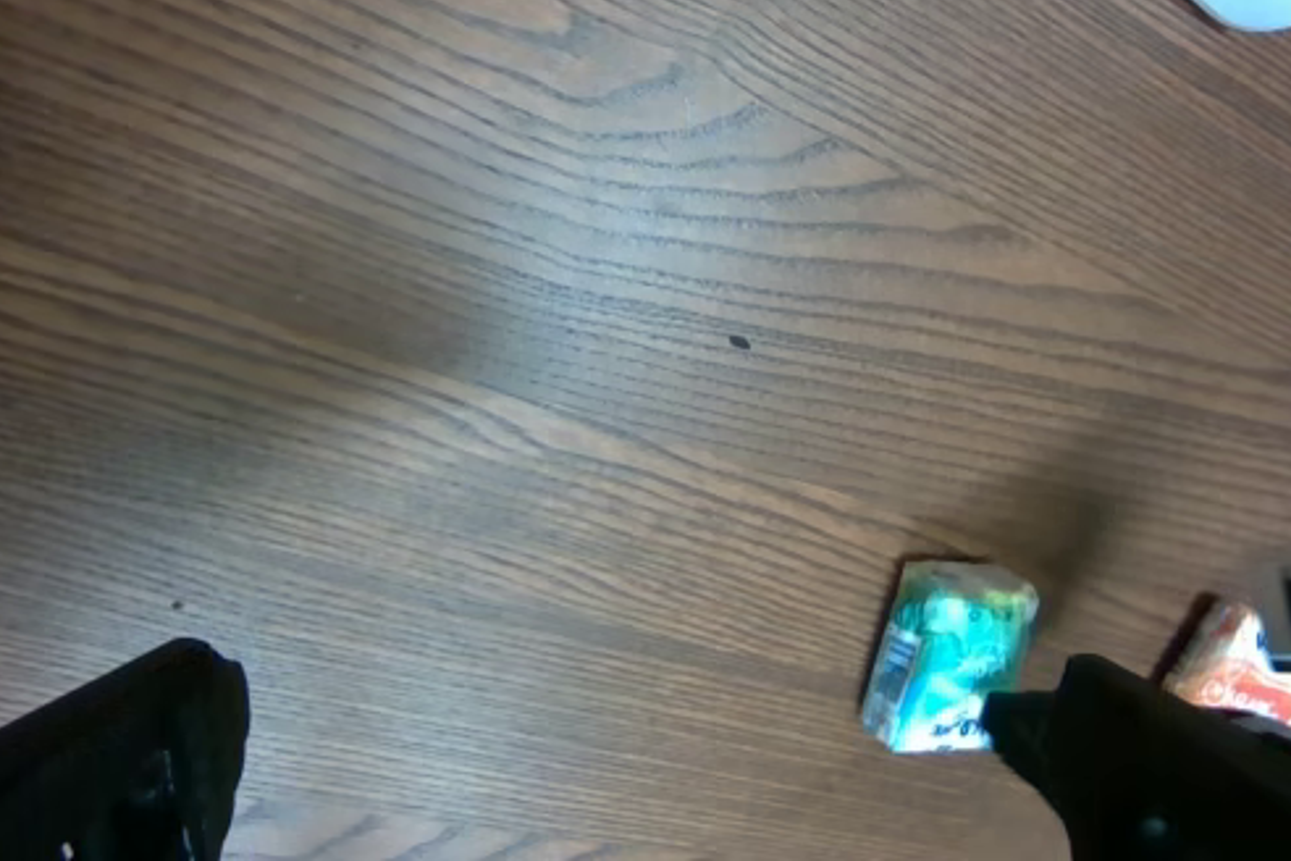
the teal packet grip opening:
2 in
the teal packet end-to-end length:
3 in
